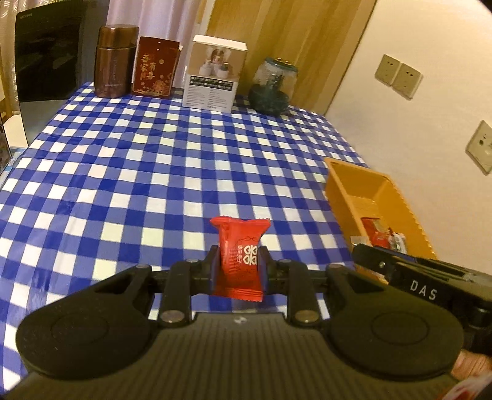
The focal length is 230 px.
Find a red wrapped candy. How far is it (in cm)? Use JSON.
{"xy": [239, 252], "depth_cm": 15.2}
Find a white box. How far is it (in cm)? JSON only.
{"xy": [216, 79], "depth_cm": 53.0}
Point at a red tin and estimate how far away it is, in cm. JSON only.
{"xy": [155, 70], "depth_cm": 51.0}
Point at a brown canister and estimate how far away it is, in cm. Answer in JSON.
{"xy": [113, 61], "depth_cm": 44.7}
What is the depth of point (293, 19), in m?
0.545
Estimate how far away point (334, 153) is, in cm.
61.9
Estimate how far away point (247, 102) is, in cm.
69.0
